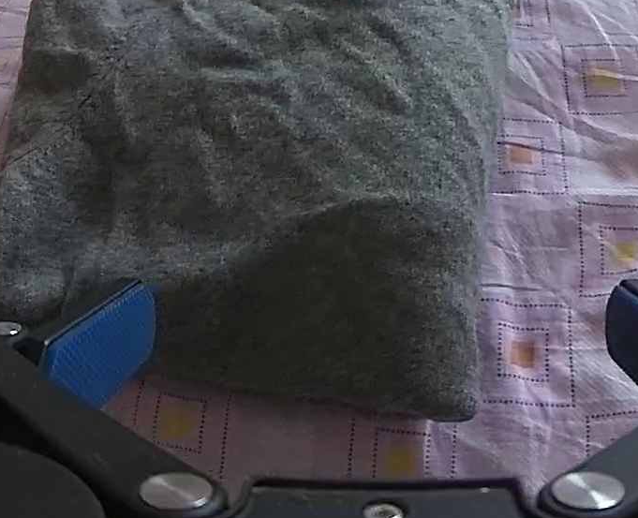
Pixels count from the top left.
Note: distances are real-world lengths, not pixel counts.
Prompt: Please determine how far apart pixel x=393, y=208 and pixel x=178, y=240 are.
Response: That's roughly 0.070 meters.

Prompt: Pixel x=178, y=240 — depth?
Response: Its depth is about 0.223 meters.

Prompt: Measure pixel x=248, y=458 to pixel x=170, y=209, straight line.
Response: approx 0.086 meters

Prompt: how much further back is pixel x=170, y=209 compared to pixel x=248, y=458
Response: Something like 0.038 meters.

